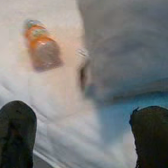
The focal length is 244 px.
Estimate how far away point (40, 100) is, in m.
0.399
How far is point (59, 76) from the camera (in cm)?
42.6
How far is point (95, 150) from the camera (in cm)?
33.9
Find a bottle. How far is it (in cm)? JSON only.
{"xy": [40, 48], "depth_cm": 44.4}
